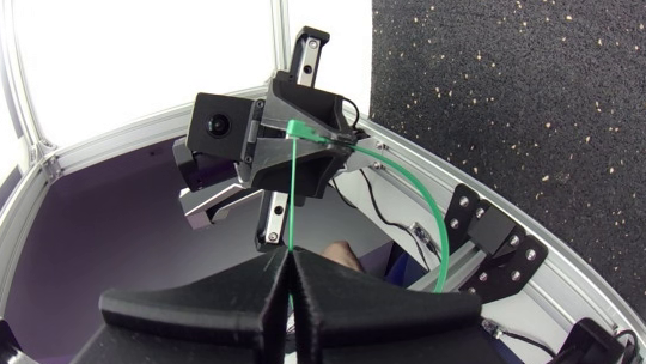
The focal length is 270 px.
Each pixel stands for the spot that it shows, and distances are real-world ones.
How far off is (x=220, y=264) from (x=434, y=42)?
1.484 metres

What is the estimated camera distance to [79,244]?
1318mm

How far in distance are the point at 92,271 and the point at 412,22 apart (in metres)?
1.964

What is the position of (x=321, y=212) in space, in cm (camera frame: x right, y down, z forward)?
(-1.1, 20.7, 184.7)

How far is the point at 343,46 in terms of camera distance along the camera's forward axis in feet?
1.650

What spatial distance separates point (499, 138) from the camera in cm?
28.4

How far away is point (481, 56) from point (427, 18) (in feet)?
0.317

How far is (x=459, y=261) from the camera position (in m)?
0.256

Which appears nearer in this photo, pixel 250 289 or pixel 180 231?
pixel 250 289

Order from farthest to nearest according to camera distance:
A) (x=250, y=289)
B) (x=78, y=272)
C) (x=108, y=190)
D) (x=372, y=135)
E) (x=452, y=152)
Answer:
(x=108, y=190), (x=78, y=272), (x=372, y=135), (x=452, y=152), (x=250, y=289)

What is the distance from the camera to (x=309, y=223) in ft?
5.752

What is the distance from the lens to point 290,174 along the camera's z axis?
0.163m

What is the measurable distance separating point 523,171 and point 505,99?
0.087m

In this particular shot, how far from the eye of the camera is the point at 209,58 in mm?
632

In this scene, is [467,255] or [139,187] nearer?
[467,255]

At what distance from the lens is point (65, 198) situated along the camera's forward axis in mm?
1669

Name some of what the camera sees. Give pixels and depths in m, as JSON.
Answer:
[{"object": "strap", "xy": [299, 127], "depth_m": 0.098}]

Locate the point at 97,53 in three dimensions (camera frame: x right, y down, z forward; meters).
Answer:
(-0.554, -0.329, 0.447)
